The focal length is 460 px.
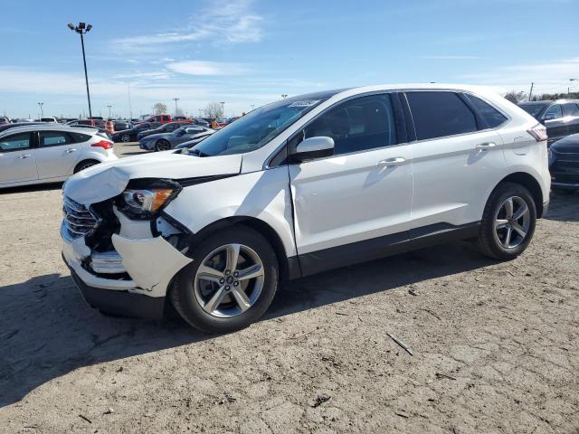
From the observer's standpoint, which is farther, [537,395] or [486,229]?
[486,229]

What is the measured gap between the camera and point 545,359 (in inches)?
118

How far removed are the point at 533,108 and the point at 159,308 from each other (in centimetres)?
1287

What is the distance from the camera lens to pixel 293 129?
3.68 meters

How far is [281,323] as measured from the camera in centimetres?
363

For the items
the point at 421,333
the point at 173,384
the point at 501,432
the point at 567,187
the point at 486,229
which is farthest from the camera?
the point at 567,187

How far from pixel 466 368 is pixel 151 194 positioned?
2359mm

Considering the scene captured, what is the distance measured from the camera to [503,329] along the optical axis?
343 centimetres

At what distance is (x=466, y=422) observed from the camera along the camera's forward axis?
2426mm

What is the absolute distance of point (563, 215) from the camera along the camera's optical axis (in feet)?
22.8

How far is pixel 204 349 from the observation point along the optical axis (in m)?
3.27

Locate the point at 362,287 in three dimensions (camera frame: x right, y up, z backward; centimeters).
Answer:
(68, -66, -430)

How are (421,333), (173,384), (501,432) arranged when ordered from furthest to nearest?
(421,333) → (173,384) → (501,432)

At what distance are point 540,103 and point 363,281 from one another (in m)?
11.1

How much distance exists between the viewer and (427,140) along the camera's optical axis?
4.21m

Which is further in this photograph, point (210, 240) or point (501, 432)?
point (210, 240)

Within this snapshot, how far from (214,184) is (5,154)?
933 cm

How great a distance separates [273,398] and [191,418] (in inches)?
18.8

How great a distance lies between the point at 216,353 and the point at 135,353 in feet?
1.92

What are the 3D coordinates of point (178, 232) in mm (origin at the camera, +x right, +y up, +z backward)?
(-754, -108, -3125)

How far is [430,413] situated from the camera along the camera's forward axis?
8.23 ft

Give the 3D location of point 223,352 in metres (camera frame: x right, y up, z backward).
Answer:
(-0.46, -0.95, -3.22)

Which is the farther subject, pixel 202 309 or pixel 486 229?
pixel 486 229
